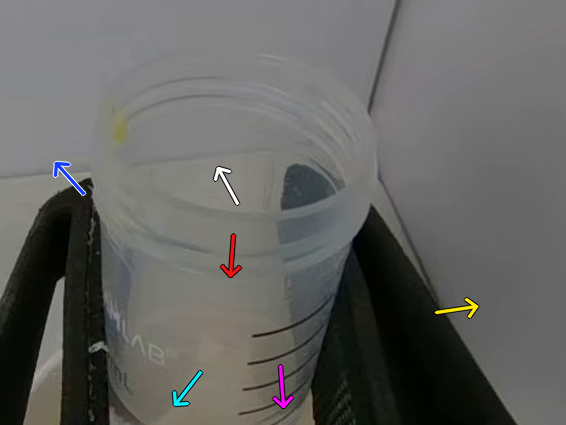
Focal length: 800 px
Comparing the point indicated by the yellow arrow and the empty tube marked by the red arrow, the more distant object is the point indicated by the yellow arrow.
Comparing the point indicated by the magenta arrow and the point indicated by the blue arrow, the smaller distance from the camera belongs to the point indicated by the magenta arrow.
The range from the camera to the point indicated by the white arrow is 126 mm.
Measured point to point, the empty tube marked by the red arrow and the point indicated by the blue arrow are 236 mm apart.
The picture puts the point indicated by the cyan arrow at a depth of 111 mm.
